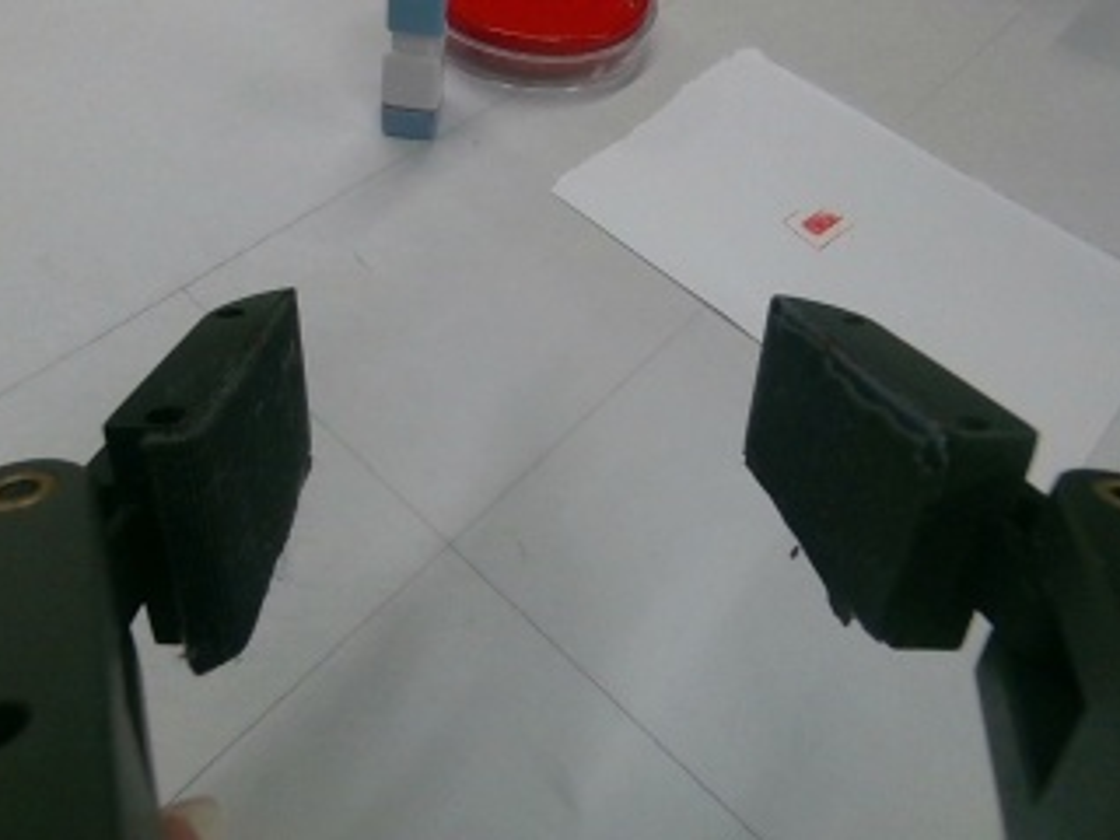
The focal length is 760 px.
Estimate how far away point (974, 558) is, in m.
0.075
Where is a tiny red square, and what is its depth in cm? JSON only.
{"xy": [820, 222], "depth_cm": 21.4}
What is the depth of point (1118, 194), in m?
0.233
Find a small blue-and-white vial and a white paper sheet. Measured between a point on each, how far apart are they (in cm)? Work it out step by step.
Small blue-and-white vial: at (414, 71), depth ≈ 20.3 cm
White paper sheet: at (894, 264), depth ≈ 20.8 cm
Gap across the image ≈ 14.1 cm
Depth gap = 20.8 − 20.3 = 0.5 cm
Total distance = √(gap across the image² + depth gap²) = √(14.1² + 0.5²) = 14.1 cm
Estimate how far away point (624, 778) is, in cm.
13.1
